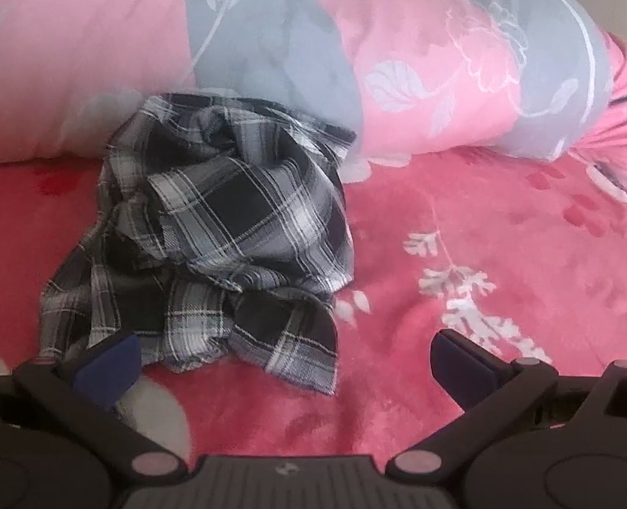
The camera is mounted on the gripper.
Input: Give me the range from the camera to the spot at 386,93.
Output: Maybe 39.4 centimetres.
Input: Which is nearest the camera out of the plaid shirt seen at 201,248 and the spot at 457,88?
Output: The plaid shirt seen at 201,248 is the nearer one.
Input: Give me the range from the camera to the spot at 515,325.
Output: I'd estimate 32.8 centimetres.
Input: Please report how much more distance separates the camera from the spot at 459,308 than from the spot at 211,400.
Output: The spot at 459,308 is 9.5 centimetres farther back.
